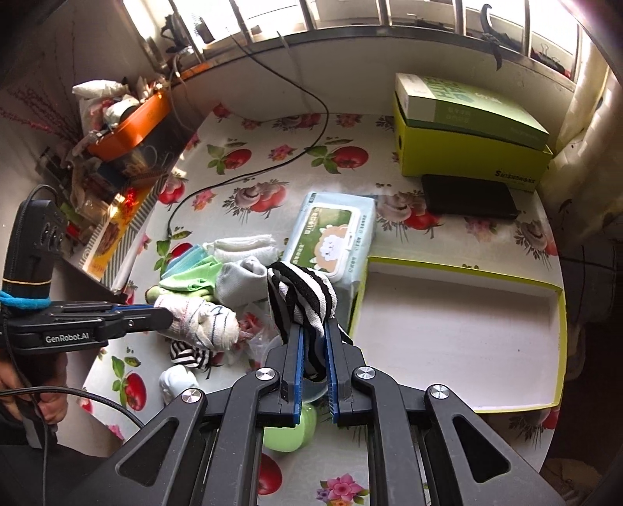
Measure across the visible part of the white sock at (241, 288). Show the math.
Real size ≈ 5.2 cm
Edges: (235, 262), (246, 303)
Apparent size = √((246 − 235)² + (303 − 262)²) = 42 px
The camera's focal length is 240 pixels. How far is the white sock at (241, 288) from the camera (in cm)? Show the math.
Distance = focal length × real size ÷ apparent size = 240 × 5.2 ÷ 42 = 29.7 cm
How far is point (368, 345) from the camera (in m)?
0.252
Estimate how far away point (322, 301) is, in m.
0.113
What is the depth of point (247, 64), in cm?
37.7
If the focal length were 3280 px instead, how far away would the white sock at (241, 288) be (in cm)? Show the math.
Distance = focal length × real size ÷ apparent size = 3280 × 5.2 ÷ 42 = 406.1 cm
